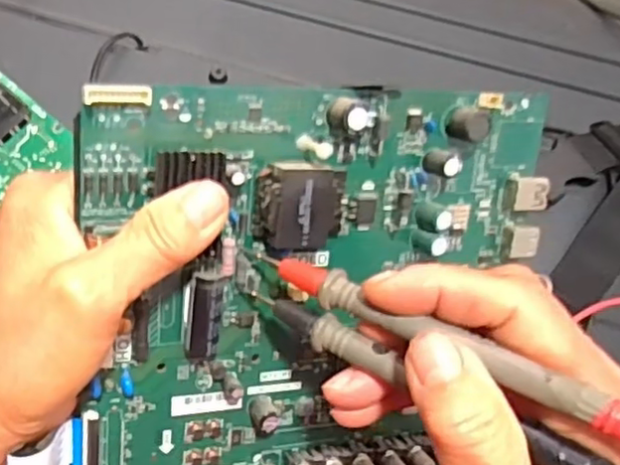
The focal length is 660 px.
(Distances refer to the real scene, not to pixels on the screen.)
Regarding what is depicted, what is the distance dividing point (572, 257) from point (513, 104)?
7.98 inches

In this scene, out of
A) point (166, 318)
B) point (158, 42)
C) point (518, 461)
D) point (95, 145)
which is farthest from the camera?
point (158, 42)

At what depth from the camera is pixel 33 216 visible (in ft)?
0.703

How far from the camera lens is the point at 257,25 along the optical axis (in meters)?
0.508

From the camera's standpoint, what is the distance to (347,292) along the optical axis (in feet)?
0.751

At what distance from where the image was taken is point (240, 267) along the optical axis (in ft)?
0.851

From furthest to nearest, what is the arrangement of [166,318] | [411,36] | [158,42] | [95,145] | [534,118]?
[411,36]
[158,42]
[534,118]
[166,318]
[95,145]

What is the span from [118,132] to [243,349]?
0.338ft

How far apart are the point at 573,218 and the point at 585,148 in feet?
0.158

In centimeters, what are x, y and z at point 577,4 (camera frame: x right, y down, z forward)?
(19.8, -17.5, 55.7)

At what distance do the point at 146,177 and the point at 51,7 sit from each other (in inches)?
13.24

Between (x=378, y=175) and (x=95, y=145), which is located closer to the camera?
(x=95, y=145)

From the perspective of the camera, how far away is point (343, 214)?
0.891 feet

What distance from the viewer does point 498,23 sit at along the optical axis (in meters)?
0.548

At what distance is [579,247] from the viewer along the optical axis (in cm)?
46.9

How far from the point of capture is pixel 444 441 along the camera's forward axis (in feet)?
0.642

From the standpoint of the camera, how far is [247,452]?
0.944 feet

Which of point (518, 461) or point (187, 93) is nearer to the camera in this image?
point (518, 461)

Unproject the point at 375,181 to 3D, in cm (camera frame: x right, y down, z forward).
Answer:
(2.4, -2.1, 27.5)

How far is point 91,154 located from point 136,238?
37mm

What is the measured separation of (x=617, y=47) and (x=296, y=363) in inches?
15.77

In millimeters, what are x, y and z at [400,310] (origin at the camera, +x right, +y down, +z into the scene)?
(26, 24, 215)

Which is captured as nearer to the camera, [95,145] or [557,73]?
[95,145]
